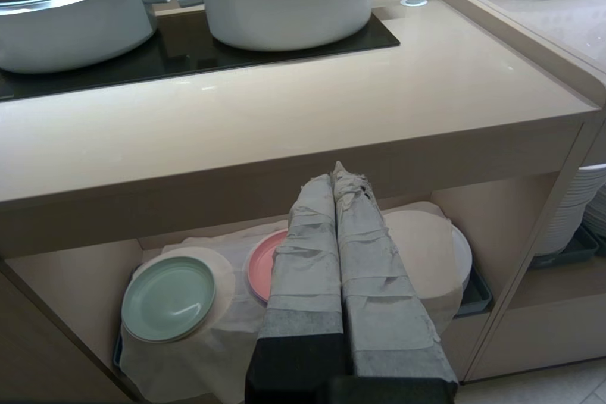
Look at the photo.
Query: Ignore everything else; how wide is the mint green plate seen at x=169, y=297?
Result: 7.3in.
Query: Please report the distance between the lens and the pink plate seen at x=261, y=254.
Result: 33.1in.
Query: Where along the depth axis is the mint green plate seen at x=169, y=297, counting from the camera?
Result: 30.9in.
